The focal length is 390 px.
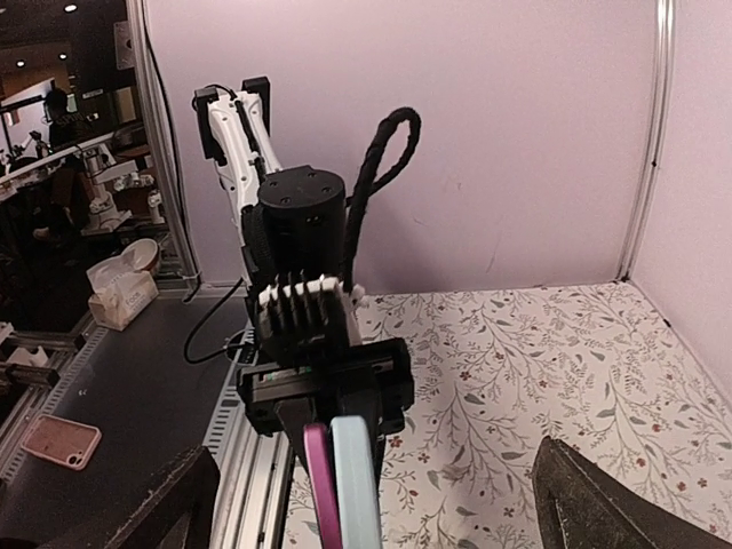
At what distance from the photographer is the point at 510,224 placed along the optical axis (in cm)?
77.8

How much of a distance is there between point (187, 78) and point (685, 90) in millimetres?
966

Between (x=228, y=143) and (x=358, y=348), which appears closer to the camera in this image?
(x=358, y=348)

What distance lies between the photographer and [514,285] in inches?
33.75

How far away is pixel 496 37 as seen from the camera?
1.908 feet

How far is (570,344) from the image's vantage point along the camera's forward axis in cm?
61.9

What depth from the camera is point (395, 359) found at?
218 mm

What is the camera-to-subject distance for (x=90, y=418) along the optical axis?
20.05 inches

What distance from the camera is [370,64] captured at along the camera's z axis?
0.618 meters

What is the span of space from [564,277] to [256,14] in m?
0.854

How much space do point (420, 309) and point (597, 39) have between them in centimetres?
64.1

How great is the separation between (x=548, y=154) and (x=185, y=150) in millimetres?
721

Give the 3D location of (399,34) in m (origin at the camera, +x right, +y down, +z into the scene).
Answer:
(0.055, -0.409, 0.588)

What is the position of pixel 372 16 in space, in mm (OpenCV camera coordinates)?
(7, -437, 570)

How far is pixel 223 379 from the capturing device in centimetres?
59.8

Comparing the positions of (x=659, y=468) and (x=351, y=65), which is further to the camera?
(x=351, y=65)

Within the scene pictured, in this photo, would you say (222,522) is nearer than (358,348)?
No

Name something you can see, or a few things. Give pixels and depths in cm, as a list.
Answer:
- case (357, 486): 11.0 cm
